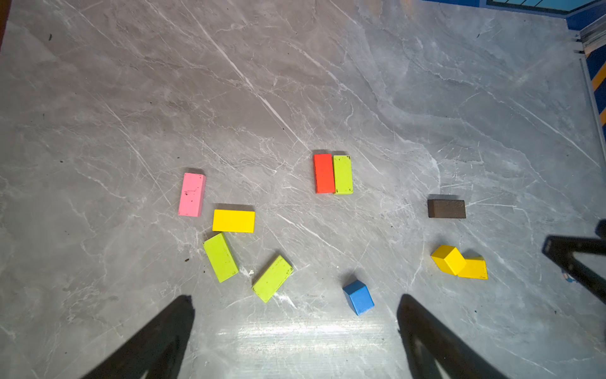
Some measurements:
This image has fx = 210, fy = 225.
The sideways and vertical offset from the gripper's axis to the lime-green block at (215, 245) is 11.4 centimetres left and 12.6 centimetres down.
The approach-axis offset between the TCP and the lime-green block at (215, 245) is 18.3 centimetres.
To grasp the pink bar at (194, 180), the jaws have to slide left.
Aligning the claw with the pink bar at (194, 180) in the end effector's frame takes 14.9 centimetres left and 5.1 centimetres down.
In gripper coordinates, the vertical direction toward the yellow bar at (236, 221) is down.
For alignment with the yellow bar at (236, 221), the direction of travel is left.
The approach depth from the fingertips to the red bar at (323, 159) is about 27.1 centimetres.
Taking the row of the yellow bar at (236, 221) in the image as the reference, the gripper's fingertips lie below it.
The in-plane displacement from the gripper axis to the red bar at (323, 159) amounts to 5.0 centimetres right and 3.4 centimetres down.
